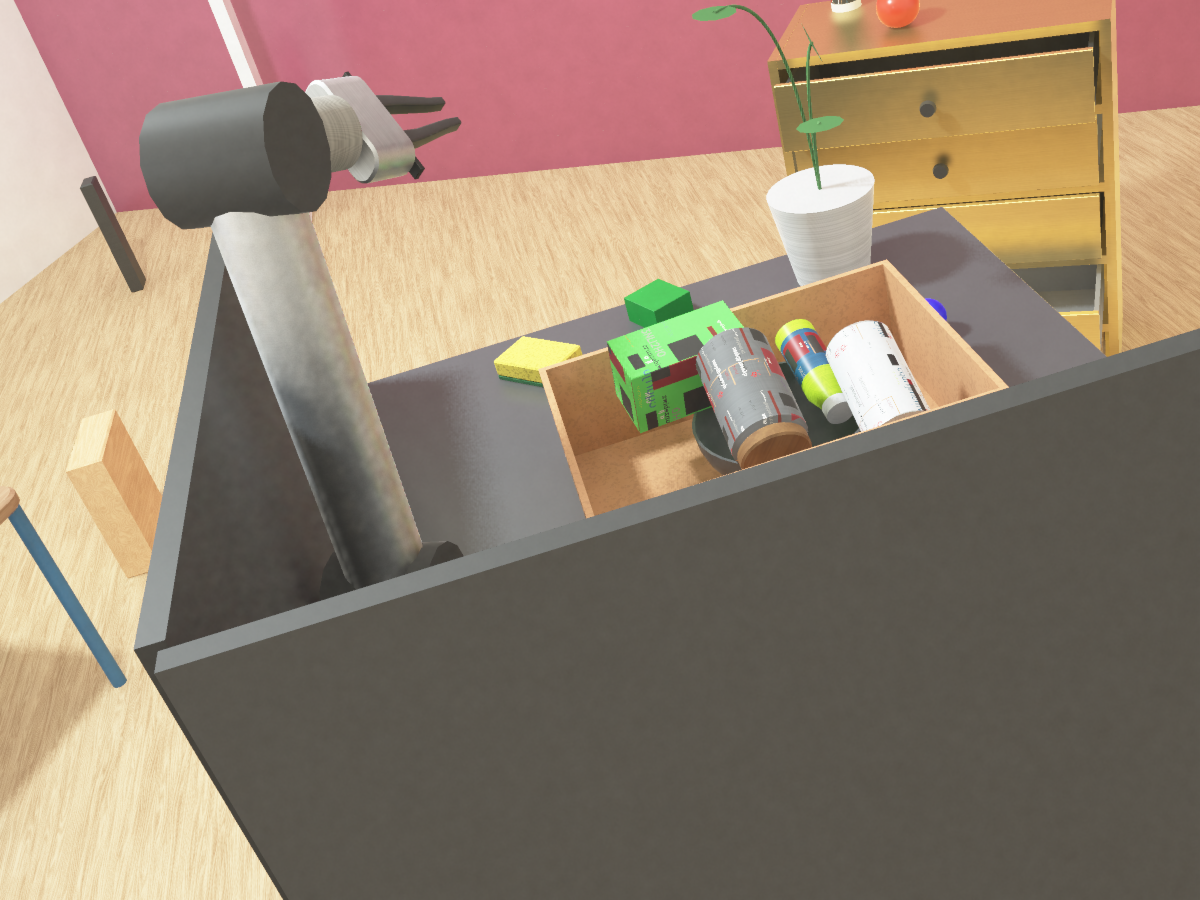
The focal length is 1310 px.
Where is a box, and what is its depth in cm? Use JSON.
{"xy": [666, 366], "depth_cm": 130.5}
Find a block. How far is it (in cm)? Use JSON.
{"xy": [657, 303], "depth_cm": 166.0}
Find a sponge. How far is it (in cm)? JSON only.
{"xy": [532, 358], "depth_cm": 163.6}
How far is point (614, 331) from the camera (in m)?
1.70
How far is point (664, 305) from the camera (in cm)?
165.1
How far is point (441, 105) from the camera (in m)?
1.38
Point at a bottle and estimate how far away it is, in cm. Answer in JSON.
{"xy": [812, 369], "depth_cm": 132.2}
